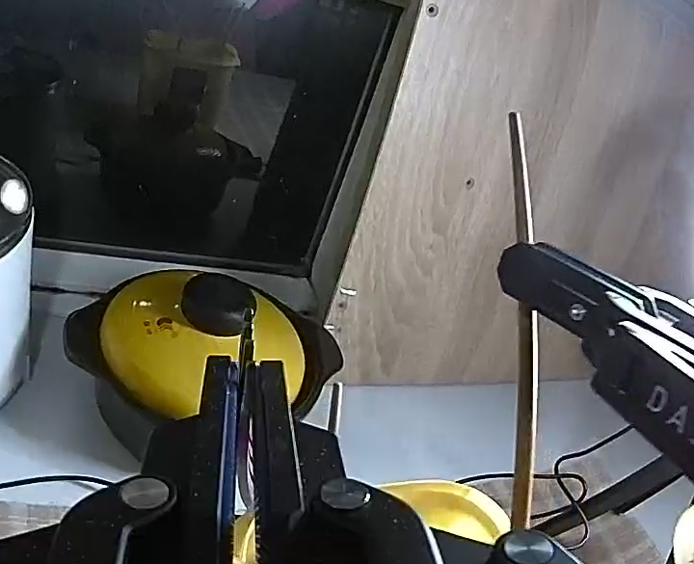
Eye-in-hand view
How far is the point at x=528, y=16 from where the picture was taken? Reply in plain English. Roughly 16.4 inches.
What distance separates the point at x=127, y=487 from the camera? Reply in plain English. Estimated at 3.1 inches.
Depth reading at the point at x=232, y=332? Reply in plain English. Maybe 14.8 inches.
The point at x=127, y=487 from the point at x=437, y=543, distance? Reply in plain English. 1.8 inches or so.
Please report how much more distance separates the camera from the point at x=571, y=422 than from the point at x=344, y=2. Reply in plain English. Around 6.0 inches, I think.
